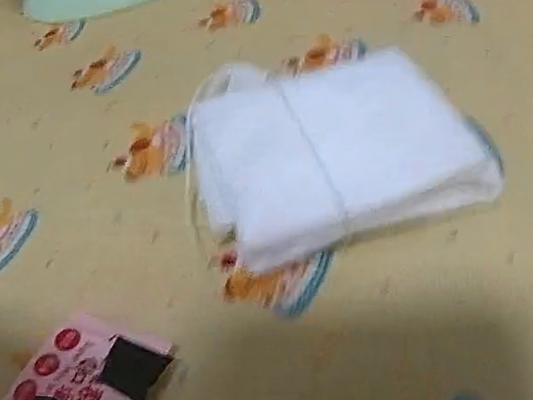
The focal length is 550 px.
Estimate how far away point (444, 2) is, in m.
0.271
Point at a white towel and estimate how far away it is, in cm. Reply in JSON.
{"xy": [306, 163], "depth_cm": 16.7}
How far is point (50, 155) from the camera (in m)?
0.230
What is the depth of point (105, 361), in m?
0.152
